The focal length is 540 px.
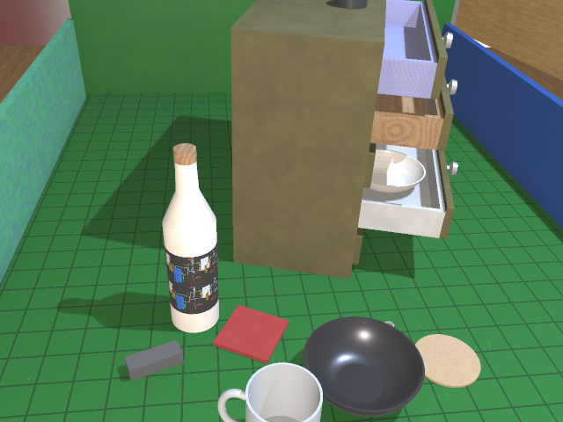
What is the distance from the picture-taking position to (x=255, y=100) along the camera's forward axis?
80.5cm

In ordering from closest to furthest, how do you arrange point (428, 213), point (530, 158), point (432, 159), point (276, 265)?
1. point (428, 213)
2. point (276, 265)
3. point (432, 159)
4. point (530, 158)

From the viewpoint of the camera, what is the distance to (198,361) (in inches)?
31.12

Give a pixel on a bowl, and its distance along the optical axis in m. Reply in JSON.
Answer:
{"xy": [364, 366], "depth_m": 0.791}

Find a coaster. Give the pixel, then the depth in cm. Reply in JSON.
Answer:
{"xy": [449, 360], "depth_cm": 80.6}

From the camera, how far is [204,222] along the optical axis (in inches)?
29.20

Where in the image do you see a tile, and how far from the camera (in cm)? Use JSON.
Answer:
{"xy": [252, 333], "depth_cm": 83.1}

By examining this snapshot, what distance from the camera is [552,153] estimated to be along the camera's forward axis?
114.3 centimetres

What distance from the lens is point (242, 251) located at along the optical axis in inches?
38.13

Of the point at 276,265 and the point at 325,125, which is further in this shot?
the point at 276,265

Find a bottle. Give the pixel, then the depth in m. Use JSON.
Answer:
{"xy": [191, 249], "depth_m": 0.747}

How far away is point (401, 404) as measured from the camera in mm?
681

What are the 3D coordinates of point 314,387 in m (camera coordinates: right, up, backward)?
(0.040, -0.213, -0.649)

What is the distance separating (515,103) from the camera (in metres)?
1.277

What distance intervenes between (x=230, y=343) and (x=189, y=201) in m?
0.235

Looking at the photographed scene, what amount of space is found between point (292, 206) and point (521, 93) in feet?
2.287

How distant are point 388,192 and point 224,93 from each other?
81.9 cm

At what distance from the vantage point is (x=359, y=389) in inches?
29.79

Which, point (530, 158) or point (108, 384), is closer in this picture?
point (108, 384)

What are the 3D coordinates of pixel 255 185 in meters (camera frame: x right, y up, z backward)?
(-0.043, 0.041, -0.887)

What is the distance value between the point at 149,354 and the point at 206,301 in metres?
0.110
